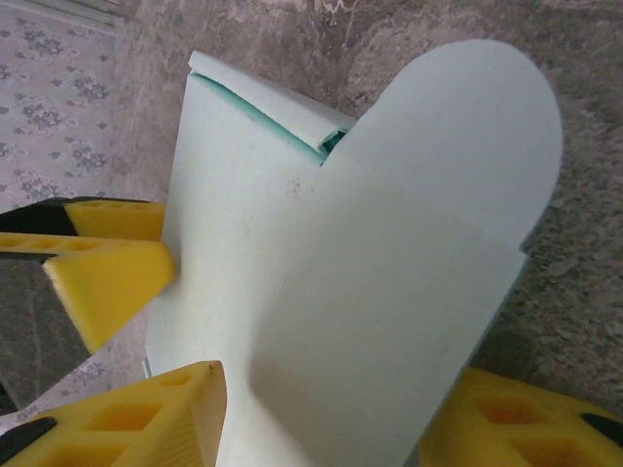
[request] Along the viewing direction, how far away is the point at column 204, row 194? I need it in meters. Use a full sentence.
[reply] Looking through the camera, the point at column 204, row 194 is about 0.132 meters away.
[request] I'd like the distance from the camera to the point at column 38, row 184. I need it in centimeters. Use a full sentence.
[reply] The distance between the lens and the point at column 38, row 184 is 57.4 centimeters.
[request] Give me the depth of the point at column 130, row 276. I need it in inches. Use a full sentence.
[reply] The camera is separated from the point at column 130, row 276 by 5.3 inches.
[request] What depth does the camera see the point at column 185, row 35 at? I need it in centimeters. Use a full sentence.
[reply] The range from the camera to the point at column 185, row 35 is 28.7 centimeters.
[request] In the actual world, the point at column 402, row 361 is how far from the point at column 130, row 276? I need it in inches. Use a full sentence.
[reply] As the crow flies, the point at column 402, row 361 to the point at column 130, row 276 is 4.1 inches.
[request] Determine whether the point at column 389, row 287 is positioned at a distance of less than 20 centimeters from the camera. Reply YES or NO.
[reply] YES
